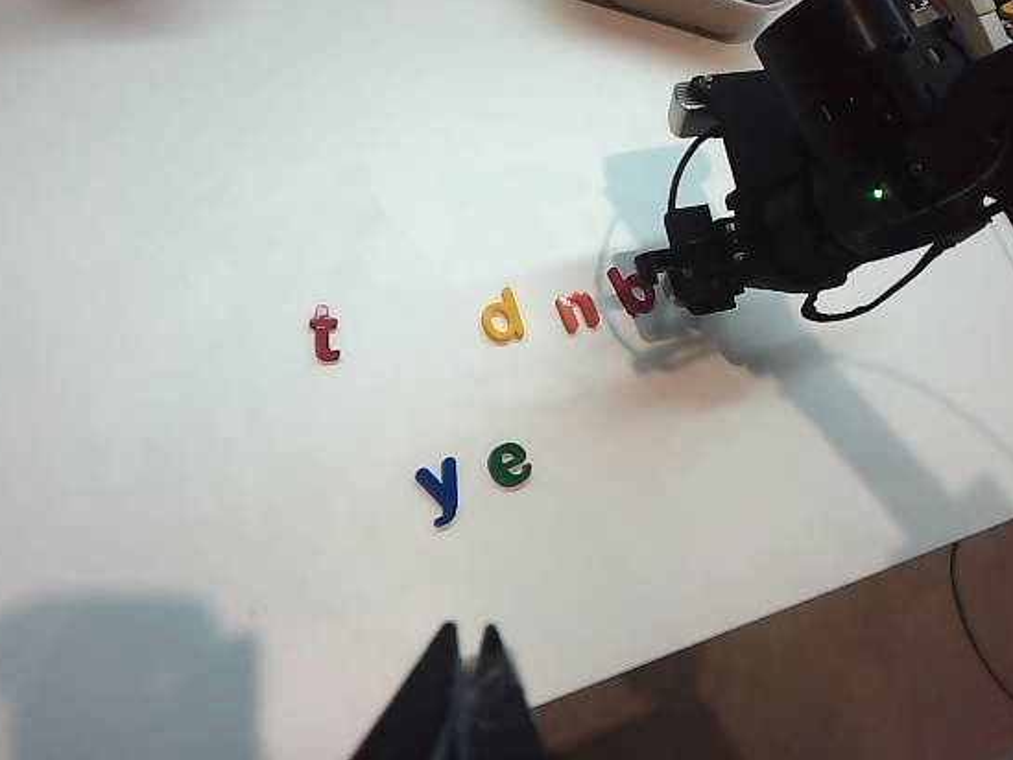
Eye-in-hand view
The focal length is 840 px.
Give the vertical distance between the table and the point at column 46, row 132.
About 0 millimetres

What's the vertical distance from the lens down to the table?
About 442 millimetres

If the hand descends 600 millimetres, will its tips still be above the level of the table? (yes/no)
No

